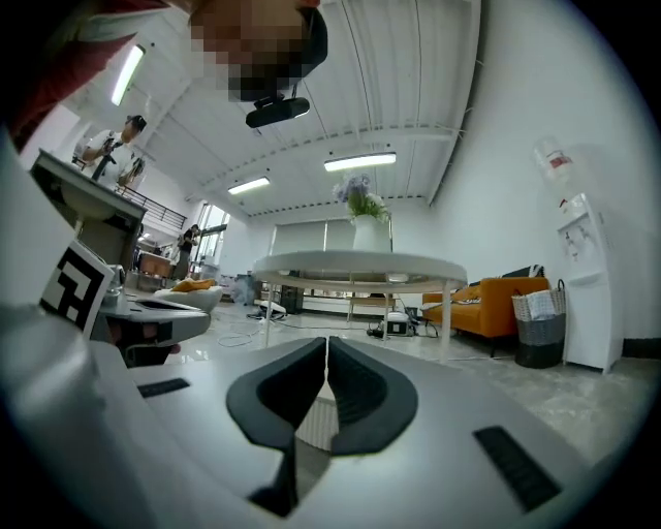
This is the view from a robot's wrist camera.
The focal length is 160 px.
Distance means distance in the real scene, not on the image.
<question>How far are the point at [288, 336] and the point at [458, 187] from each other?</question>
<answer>Looks like 10.6ft.</answer>
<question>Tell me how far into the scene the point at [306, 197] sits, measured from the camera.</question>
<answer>Roughly 12.5ft.</answer>
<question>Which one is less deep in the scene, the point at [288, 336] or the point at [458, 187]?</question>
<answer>The point at [288, 336].</answer>
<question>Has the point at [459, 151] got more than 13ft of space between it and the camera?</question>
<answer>no</answer>
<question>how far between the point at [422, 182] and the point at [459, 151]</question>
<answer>About 3.7ft, straight-line.</answer>
